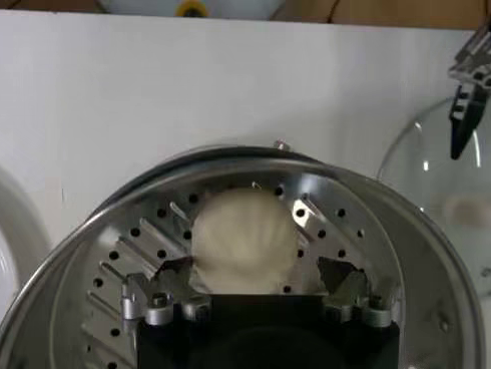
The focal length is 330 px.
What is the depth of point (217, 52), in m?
0.36
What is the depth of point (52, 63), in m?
0.34
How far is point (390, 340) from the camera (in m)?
0.14
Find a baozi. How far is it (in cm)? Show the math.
Position in the image: (242, 241)
Endpoints: (192, 239), (299, 242)
Span in the image = sqrt((299 - 192)**2 + (242 - 239)**2) = 107 px
True span ~ 7.2 cm
Distance from the camera = focal length * true span / span in the image = 330 * 7.2 / 107 = 22.2 cm
